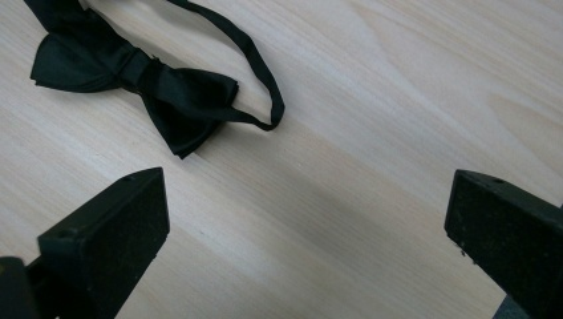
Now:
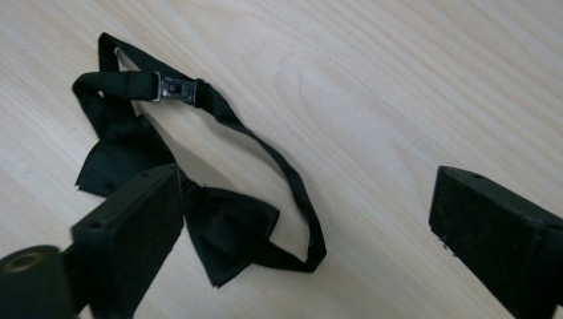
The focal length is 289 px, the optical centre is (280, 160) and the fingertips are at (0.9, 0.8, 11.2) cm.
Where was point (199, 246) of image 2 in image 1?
[154, 115]
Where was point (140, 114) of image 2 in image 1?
[87, 8]
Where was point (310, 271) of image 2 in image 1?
[269, 129]
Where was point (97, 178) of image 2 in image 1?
[52, 70]
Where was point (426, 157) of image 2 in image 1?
[388, 11]
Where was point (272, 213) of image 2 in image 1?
[231, 84]
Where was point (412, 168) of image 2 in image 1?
[372, 24]
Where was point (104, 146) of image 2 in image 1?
[53, 37]
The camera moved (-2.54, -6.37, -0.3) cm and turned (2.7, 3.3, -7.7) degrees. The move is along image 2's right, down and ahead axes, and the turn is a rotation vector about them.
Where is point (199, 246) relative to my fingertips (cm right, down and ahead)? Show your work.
In image 1: (154, 115)
Lens distortion: small
Without the rotation = (154, 115) rotated by (-2.7, -3.3, 7.7) degrees = (141, 110)
Parallax in y = 110 − 246 = -136 px
Pixels from centre = 110 − 160 = -50 px
Depth = (focal length × move down − pixels from centre × move ahead) ÷ parallax = (289 × (-6.37) − (-50) × (-0.3)) ÷ (-136) = (-1840.93 − 15) ÷ (-136) = -1855.93 ÷ (-136) = 13.6 cm
Right of the camera = (x − centre x) × depth ÷ focal length = (199 − 280) × 13.6 ÷ 289 = -3.8 cm
Down from the camera = (y − centre y) × depth ÷ focal length = (246 − 160) × 13.6 ÷ 289 = 4.0 cm
From the fingertips = (right, down, depth) − fingertips = (-3.8, 4.0, 13.6) − (0.9, 0.8, 11.2) = (-4.7, 3.2, 2.4) cm
Between the fingers? no
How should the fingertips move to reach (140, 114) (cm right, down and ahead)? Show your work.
In image 1: (87, 8)
Lens distortion: small
Without the rotation = (87, 8) rotated by (-2.7, -3.3, 7.7) degrees = (89, -6)
Parallax in y = -6 − 114 = -120 px
Pixels from centre = -6 − 160 = -166 px
Depth = (focal length × move down − pixels from centre × move ahead) ÷ parallax = (289 × (-6.37) − (-166) × (-0.3)) ÷ (-120) = (-1840.93 − 49.8) ÷ (-120) = -1890.73 ÷ (-120) = 15.8 cm
Right of the camera = (x − centre x) × depth ÷ focal length = (140 − 280) × 15.8 ÷ 289 = -7.7 cm
Down from the camera = (y − centre y) × depth ÷ focal length = (114 − 160) × 15.8 ÷ 289 = -2.5 cm
From the fingertips = (right, down, depth) − fingertips = (-7.7, -2.5, 15.8) − (0.9, 0.8, 11.2) = (-8.6, -3.3, 4.6) cm
Between the fingers? no
